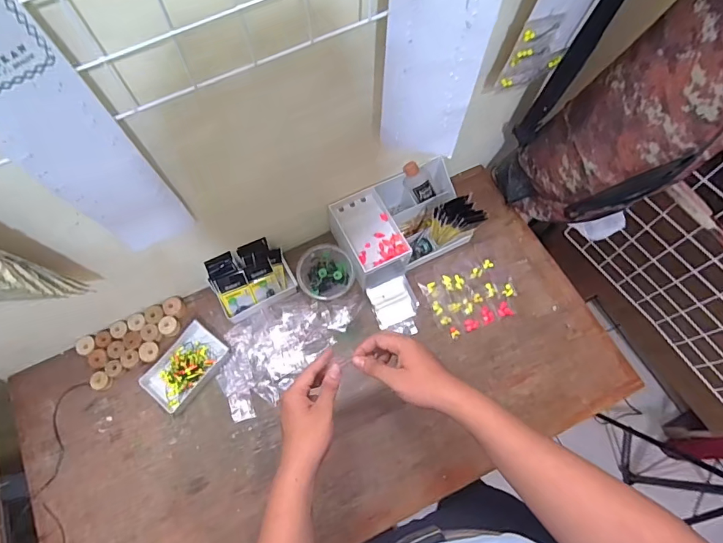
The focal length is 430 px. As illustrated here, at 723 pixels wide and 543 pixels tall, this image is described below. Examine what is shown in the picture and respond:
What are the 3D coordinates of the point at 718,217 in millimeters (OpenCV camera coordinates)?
(611, -93, 806)

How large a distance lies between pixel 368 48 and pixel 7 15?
34.7 centimetres

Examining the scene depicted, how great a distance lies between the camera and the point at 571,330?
31.61 inches

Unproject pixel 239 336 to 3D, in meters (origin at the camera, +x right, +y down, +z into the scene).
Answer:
(-0.220, 0.116, 0.760)

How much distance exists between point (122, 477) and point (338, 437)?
35.8 centimetres

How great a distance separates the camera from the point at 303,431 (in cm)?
51.6

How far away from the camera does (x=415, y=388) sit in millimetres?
531

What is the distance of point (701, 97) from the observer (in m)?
0.51

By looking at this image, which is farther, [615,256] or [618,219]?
[615,256]

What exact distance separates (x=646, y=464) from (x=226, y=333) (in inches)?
52.56

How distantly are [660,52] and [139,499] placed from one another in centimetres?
94.2

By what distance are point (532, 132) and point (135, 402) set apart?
2.716 feet

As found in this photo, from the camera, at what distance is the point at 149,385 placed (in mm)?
715

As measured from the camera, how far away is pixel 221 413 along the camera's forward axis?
721 millimetres

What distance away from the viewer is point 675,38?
0.52 m

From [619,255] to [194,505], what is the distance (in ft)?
3.40

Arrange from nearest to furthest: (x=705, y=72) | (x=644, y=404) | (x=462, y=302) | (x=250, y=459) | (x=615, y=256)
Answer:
1. (x=705, y=72)
2. (x=250, y=459)
3. (x=462, y=302)
4. (x=615, y=256)
5. (x=644, y=404)

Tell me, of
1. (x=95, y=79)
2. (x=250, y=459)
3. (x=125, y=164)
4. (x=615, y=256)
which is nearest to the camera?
(x=95, y=79)

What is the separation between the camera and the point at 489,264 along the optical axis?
0.83 m

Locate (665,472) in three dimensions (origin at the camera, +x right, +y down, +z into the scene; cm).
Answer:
(88.4, 58.8, 135.5)

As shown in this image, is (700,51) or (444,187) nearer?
(700,51)

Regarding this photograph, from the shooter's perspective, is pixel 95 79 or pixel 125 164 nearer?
pixel 95 79

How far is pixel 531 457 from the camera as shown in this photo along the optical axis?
467mm
